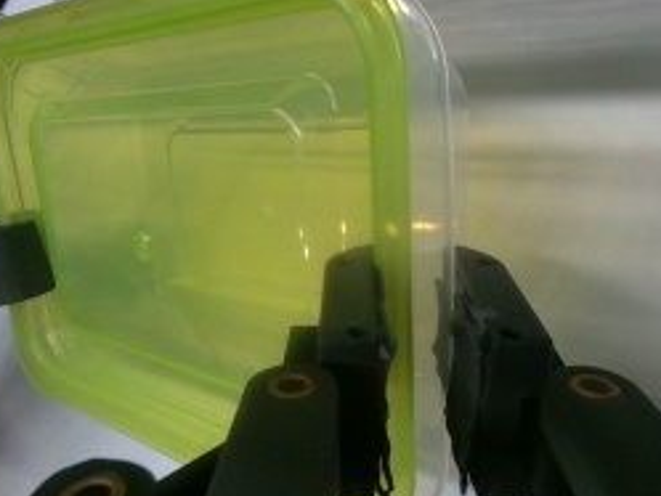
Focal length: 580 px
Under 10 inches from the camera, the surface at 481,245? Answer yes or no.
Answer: yes
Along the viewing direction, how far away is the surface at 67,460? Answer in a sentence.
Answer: The surface at 67,460 has a depth from the camera of 9.3 inches.
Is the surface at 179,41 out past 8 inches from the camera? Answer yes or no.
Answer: no
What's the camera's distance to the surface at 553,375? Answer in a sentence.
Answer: From the lens, the surface at 553,375 is about 2.8 inches away.
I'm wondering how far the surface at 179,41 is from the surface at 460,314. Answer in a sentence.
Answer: The real-world distance between the surface at 460,314 and the surface at 179,41 is approximately 4.9 inches.
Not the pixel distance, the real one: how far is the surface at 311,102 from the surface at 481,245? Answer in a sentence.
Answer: The segment joining the surface at 311,102 and the surface at 481,245 has a length of 2.4 inches.
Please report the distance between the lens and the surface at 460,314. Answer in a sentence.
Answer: The surface at 460,314 lies at roughly 3.4 inches from the camera.
